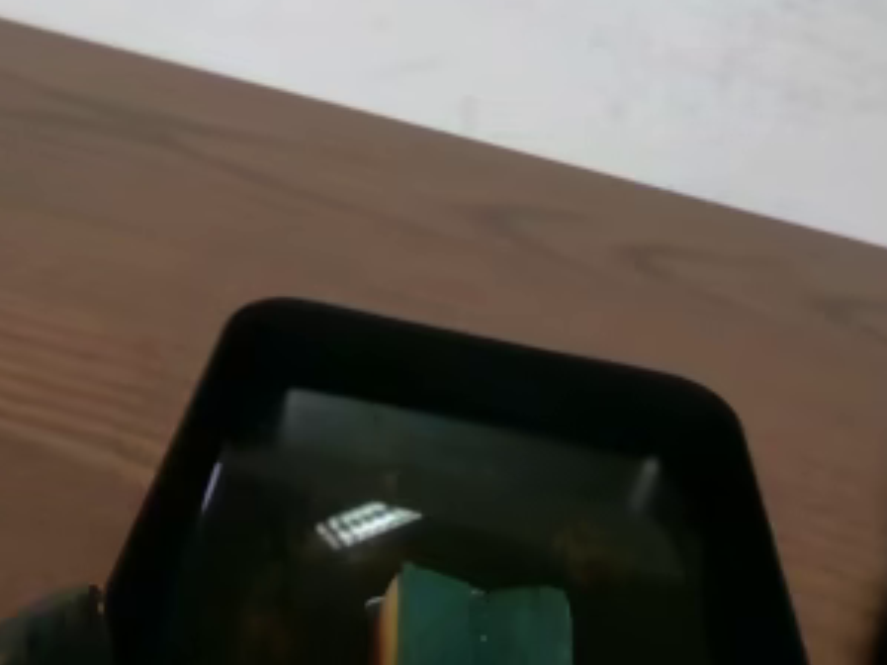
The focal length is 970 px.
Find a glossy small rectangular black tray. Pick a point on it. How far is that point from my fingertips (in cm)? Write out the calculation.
Where the fingertips would meet: pixel (491, 640), depth ≈ 9.5 cm
Glossy small rectangular black tray: pixel (390, 443), depth ≈ 35.6 cm
Ahead = object depth - fingertip depth = 35.6 - 9.5 = 26.1 cm
Right of the fingertips ≈ -4.0 cm
Down from the fingertips ≈ 2.0 cm
Total distance = √(ahead² + right² + down²) = √(26.1² + (-4.0)² + 2.0²) = 26.5 cm
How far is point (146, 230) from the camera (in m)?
0.45
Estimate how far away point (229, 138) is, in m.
0.54
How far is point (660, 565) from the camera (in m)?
0.34
